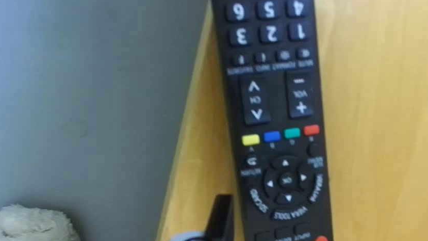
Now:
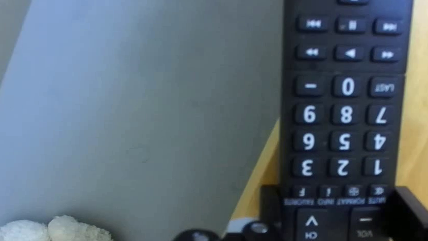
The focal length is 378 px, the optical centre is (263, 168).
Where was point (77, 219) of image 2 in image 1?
[26, 206]
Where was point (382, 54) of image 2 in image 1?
out of view
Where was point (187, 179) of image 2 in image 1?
[132, 145]
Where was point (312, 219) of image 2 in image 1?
[250, 92]
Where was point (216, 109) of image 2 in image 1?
[146, 70]
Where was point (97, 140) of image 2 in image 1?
[29, 121]
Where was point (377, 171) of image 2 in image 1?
[295, 42]
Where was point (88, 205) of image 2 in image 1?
[35, 190]
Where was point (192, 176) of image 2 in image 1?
[136, 141]
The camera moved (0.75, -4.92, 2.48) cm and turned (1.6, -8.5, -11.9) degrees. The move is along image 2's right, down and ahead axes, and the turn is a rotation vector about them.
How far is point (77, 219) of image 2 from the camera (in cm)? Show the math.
Same point in image 1: (26, 206)
Lens distortion: small
Without the rotation = (26, 206) rotated by (-1.6, 8.5, 11.9) degrees = (94, 173)
Shift in y = 173 − 219 = -46 px
Pixels from centre = 173 − 168 = 5 px
Depth = (focal length × move down − pixels from centre × move ahead) ÷ shift = (378 × (-4.92) − 5 × 2.48) ÷ (-46) = (-1859.76 − 12.4) ÷ (-46) = -1872.16 ÷ (-46) = 40.7 cm
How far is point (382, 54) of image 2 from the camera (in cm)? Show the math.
Same point in image 1: out of view, so can't triangulate
Depth by eye ≈ 14.3 cm
